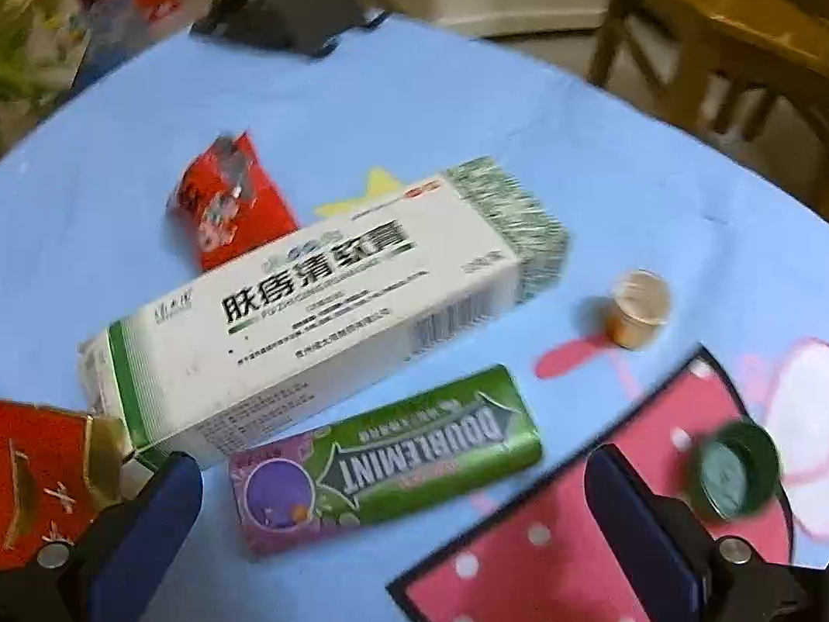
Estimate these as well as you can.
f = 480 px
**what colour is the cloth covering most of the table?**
light blue, with a printed pattern

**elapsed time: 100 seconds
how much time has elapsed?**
100 seconds have elapsed.

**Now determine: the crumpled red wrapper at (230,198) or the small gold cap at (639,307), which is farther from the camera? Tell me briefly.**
It's the crumpled red wrapper.

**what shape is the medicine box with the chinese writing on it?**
it's a long rectangular box.

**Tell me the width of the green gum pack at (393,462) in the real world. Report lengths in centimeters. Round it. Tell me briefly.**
The green gum pack at (393,462): about 3 cm.

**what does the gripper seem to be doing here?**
reaching for the gum pack

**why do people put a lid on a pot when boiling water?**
it keeps the heat in so the water boils faster.

